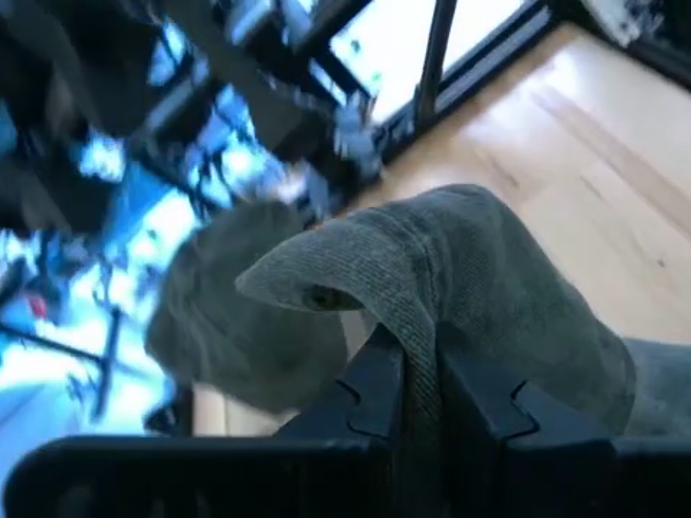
Please estimate how far the surface at (x=451, y=406) lies from the surface at (x=166, y=111). I need it in centimeters. No need to be exact. Number only.
113
depth from camera for the surface at (x=645, y=183)
I need it in centimeters. No need to be exact. Number only.
41
What is the distance between the surface at (x=92, y=194) and the surface at (x=271, y=232), measured point to point? I need it in centimeters. No need to be exact. Number only.
22
How far back from the lens is the surface at (x=586, y=422)? I need it in centimeters. No need to be exact. Number only.
6
the depth at the surface at (x=451, y=406)? I need it in centimeters. No need to be exact. Number only.
8
